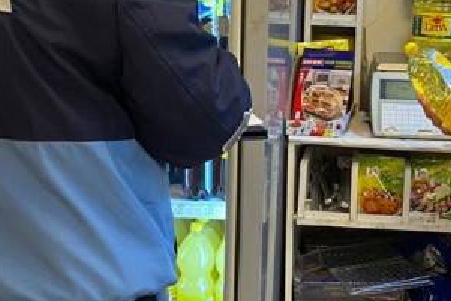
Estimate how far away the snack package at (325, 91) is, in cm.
321.3
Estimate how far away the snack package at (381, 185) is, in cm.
322.9
